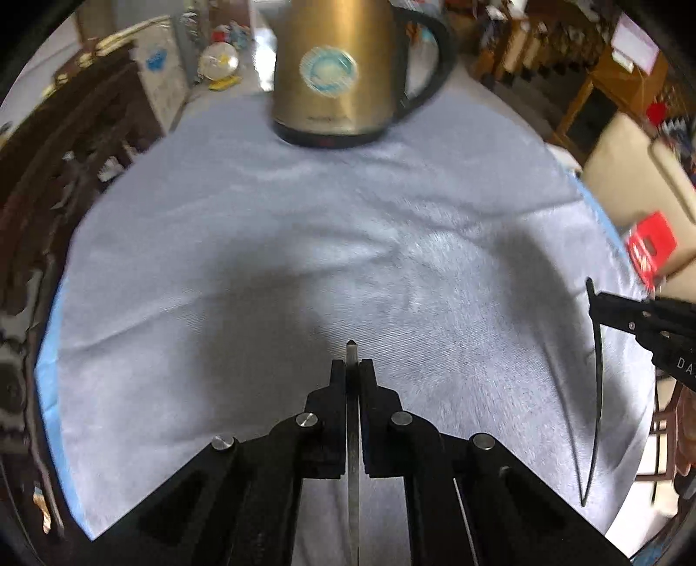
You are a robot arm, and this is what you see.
**Estimate depth: the surface at (142,281).
A. 20.0 centimetres
B. 35.8 centimetres**
A.

**Estimate depth: the surface at (402,317).
A. 9.5 centimetres
B. 4.5 centimetres
C. 42.5 centimetres
D. 20.1 centimetres**
D.

**Estimate depth: the surface at (168,220).
A. 34.9 centimetres
B. 22.8 centimetres**
B.

**Estimate depth: the surface at (322,315).
A. 19.9 centimetres
B. 10.9 centimetres**
A.

**Estimate depth: the surface at (496,174).
A. 28.0 centimetres
B. 40.5 centimetres**
A.

**Estimate depth: the surface at (316,424).
A. 11.8 centimetres
B. 7.2 centimetres**
B.

**What is the Euclidean distance between the surface at (142,281) and the surface at (496,174)?
A. 42.3 centimetres
B. 72.5 centimetres**
A.

